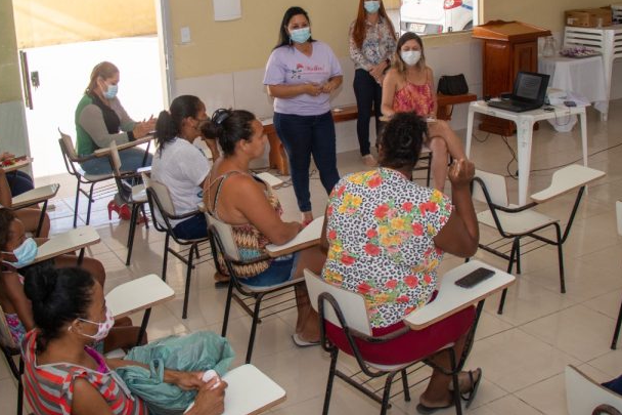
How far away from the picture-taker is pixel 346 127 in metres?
8.01

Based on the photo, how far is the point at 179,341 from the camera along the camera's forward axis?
9.42 feet

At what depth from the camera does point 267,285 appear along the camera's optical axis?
12.8 feet

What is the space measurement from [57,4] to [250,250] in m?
13.9

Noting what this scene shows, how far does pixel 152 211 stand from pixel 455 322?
2.24 m

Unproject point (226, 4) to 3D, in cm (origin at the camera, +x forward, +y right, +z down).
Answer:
(720, -75, -179)

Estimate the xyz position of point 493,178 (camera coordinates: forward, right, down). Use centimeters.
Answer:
(444, 98, -15)

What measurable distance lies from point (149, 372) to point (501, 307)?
2.34 m

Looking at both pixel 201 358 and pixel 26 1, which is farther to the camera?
pixel 26 1

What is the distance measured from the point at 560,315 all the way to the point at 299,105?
225 cm

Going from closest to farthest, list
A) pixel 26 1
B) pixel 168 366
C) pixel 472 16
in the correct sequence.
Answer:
pixel 168 366
pixel 472 16
pixel 26 1

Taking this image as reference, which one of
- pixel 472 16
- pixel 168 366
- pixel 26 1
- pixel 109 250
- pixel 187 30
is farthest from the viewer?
pixel 26 1

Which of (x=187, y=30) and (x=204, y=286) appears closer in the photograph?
(x=204, y=286)

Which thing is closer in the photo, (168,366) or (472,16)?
(168,366)

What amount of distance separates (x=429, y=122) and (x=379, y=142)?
6.68ft

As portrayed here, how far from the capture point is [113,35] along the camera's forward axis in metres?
17.0

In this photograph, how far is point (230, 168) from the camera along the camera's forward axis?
3.97 meters

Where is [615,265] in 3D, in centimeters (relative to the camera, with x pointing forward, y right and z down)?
(498, 182, 35)

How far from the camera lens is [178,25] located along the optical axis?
7059 mm

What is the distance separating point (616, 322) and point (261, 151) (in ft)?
6.60

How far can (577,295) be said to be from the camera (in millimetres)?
4620

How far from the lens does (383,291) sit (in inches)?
123

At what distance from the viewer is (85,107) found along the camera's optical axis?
235 inches
